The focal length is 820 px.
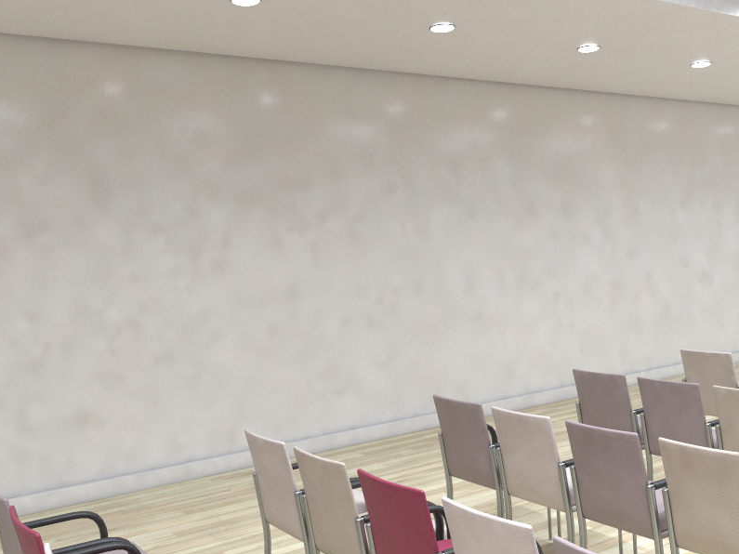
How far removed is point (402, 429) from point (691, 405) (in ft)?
11.5

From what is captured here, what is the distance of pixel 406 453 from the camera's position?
284 inches

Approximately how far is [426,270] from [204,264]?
232 centimetres

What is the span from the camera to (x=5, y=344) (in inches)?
240

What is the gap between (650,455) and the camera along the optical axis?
17.3 feet

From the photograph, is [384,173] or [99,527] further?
[384,173]

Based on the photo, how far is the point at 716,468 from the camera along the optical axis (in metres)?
3.38

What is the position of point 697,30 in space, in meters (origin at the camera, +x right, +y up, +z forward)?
(2.78, 2.09, 6.86)

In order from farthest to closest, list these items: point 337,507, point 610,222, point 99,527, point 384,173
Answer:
point 610,222, point 384,173, point 99,527, point 337,507

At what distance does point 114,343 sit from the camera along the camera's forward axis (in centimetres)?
652

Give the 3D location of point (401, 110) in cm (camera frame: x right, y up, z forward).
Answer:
(31, 164, 804)

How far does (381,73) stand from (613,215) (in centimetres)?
355

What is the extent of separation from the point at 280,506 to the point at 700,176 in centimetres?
848

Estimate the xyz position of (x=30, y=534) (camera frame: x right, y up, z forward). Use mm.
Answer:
(-1155, -875, 2868)

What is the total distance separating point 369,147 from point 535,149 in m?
2.21

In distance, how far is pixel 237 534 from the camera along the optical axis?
17.7 ft

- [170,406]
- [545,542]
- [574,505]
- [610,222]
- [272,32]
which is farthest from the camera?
[610,222]

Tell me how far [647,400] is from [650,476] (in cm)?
52

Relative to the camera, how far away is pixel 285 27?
6210 mm

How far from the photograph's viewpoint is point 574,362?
9365mm

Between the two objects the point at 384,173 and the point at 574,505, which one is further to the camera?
the point at 384,173

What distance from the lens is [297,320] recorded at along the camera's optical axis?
7412mm

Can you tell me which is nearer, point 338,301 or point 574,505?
point 574,505
